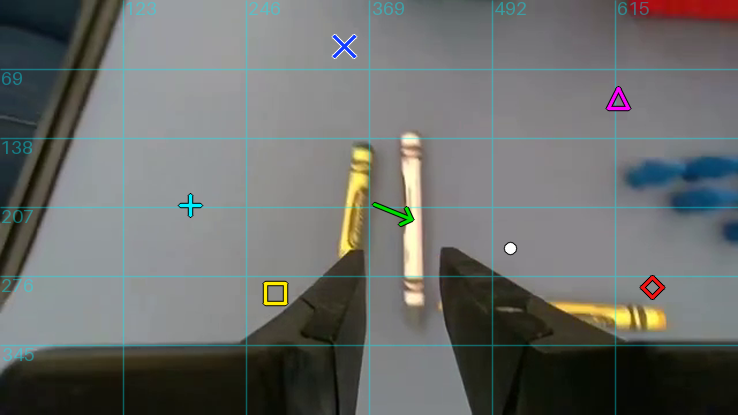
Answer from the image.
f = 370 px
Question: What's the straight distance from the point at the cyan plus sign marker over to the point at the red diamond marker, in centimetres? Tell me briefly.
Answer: Somewhere around 21.6 centimetres.

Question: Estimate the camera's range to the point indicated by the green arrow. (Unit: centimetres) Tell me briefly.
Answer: I'd say 16.9 centimetres.

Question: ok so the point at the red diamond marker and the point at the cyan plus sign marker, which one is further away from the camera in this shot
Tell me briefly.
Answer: the point at the cyan plus sign marker

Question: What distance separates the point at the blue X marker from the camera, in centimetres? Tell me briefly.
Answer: I'd say 18.7 centimetres.

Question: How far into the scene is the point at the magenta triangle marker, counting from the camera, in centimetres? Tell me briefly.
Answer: It's roughly 16.9 centimetres from the lens.

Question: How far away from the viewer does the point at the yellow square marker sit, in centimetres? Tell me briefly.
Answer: Maybe 17.8 centimetres.

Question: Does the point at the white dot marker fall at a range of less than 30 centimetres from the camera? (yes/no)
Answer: Yes.

